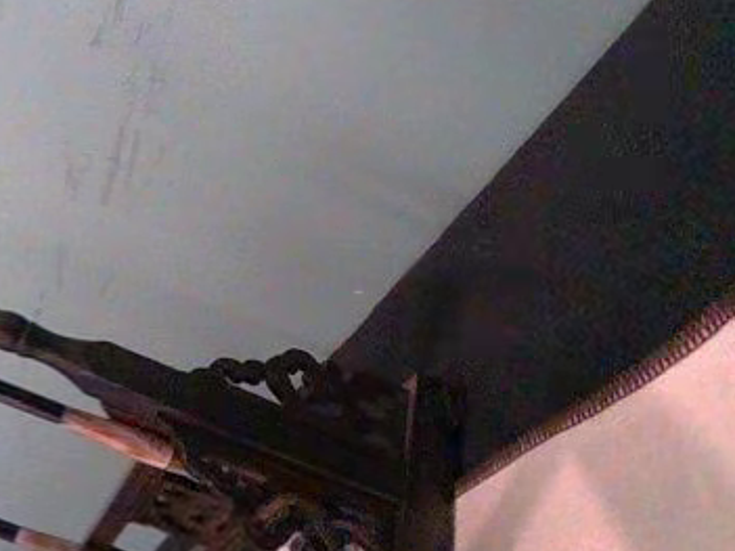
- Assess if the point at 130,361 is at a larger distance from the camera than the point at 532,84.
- No.
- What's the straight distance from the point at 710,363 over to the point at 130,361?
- 165 mm.
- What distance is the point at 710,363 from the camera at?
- 204 mm.
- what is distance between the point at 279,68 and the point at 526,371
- 168 mm.
